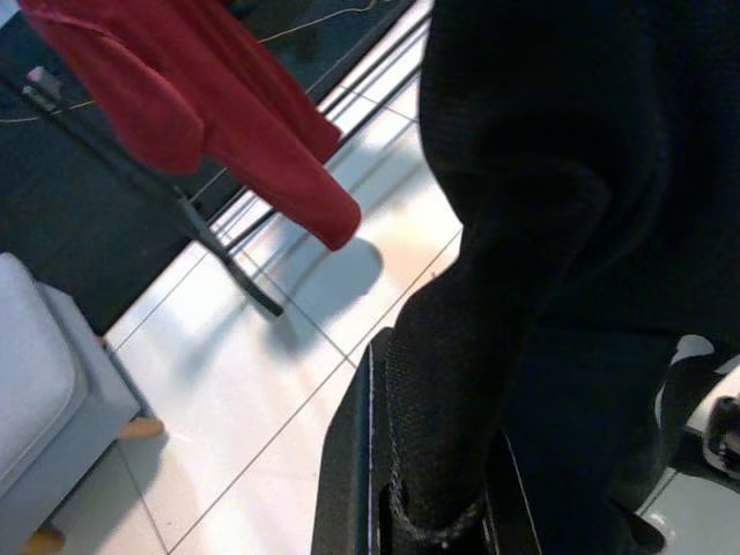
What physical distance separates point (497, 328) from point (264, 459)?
101.0cm

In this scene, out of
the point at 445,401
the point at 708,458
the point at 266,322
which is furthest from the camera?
the point at 266,322

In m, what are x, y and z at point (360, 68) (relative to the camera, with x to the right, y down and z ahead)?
(-0.039, -0.614, 1.381)

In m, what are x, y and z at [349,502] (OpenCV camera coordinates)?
(-0.003, 0.030, 0.063)

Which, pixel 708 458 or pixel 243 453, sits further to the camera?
pixel 243 453

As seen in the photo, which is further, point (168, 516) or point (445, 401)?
point (168, 516)

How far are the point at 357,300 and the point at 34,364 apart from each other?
2.054 ft

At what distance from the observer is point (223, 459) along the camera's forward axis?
1.000 metres

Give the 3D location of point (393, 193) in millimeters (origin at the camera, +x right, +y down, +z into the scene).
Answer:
(49, -202, 1141)

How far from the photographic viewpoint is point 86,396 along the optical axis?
2.795ft

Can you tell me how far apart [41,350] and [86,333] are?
21.2cm

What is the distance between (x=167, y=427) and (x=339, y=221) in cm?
64.7

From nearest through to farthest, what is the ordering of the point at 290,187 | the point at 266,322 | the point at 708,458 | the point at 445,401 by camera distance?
1. the point at 445,401
2. the point at 708,458
3. the point at 290,187
4. the point at 266,322

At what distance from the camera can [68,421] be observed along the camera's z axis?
0.842 metres

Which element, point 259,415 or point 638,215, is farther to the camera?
point 259,415

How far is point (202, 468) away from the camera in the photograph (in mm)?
1007

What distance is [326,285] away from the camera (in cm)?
109.2

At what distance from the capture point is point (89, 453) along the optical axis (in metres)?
0.922

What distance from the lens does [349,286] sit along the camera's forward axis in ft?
3.519

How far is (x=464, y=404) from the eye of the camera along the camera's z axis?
62mm

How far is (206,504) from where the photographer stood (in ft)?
3.185

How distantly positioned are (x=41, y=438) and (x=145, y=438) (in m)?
0.296

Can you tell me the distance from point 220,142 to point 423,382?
0.714 metres
